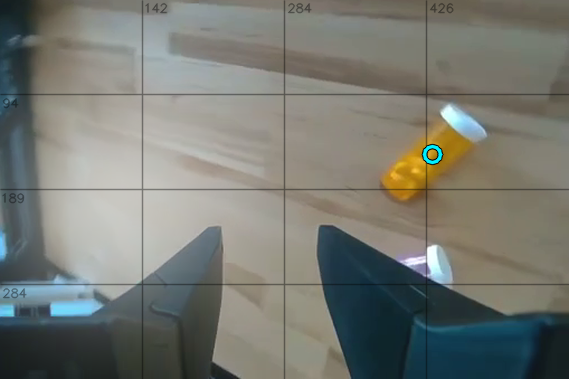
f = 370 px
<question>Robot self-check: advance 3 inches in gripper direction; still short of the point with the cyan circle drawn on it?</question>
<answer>yes</answer>
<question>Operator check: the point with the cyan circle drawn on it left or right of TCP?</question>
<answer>Right, no doubt.</answer>
